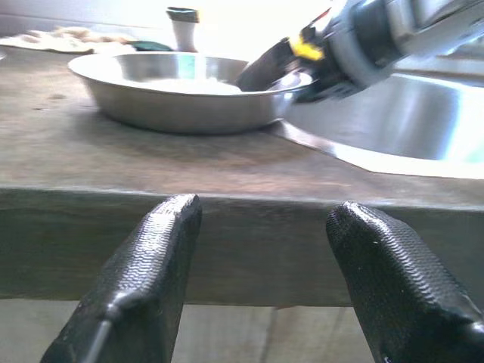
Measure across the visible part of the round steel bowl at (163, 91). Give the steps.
Real span: about 14.2 cm
Edges: (87, 86), (294, 100)
Apparent span = sqrt((294 - 87)^2 + (100 - 86)^2) = 207 px
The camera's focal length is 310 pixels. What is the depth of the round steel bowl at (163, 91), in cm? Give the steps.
Distance from the camera = focal length * real span / apparent span = 310 * 14.2 / 207 = 21.3 cm
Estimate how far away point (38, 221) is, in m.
0.146
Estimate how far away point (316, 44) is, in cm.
21.4
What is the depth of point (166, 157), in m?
0.177
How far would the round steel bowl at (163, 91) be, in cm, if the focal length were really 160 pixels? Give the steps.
Distance from the camera = focal length * real span / apparent span = 160 * 14.2 / 207 = 11.0 cm
